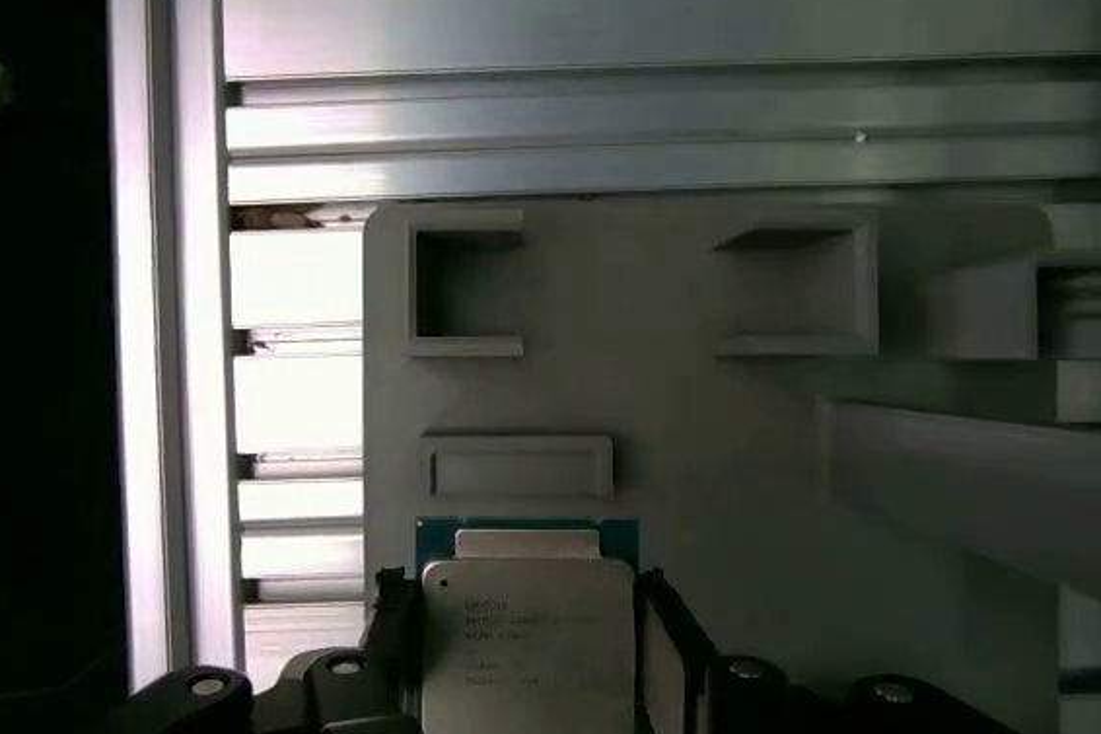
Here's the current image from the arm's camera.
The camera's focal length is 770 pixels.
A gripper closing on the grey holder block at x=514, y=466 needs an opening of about 0.019 meters.
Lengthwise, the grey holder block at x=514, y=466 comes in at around 0.056 meters.
